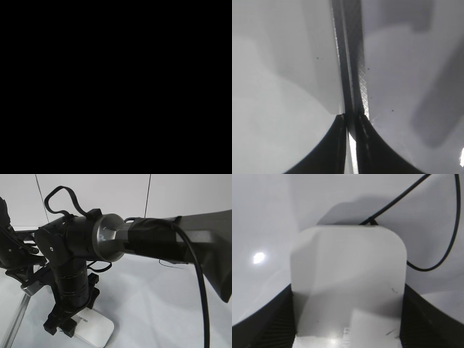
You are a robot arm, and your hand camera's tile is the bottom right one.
When pixel (x=443, y=247) and the eraser at (x=347, y=281) are compared by distance to the camera, the closer is the eraser at (x=347, y=281).
When pixel (x=350, y=268) and pixel (x=263, y=214) are compared by distance to the camera, the closer is pixel (x=350, y=268).
Pixel (x=388, y=182) sits 4.4 in from the camera.
The camera sees pixel (x=293, y=302) at a depth of 4.1 in.
